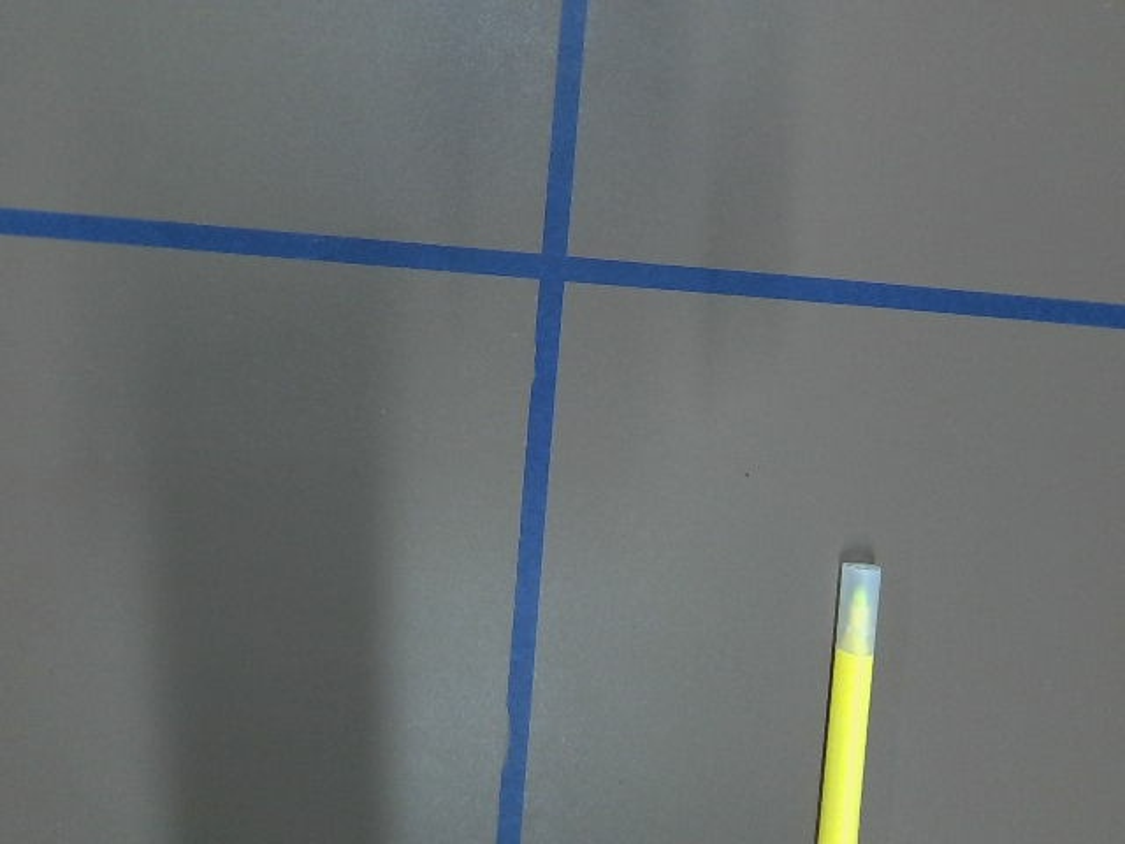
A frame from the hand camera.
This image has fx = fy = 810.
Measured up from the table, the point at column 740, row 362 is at 0.000 m.
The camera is 0.329 m above the table.
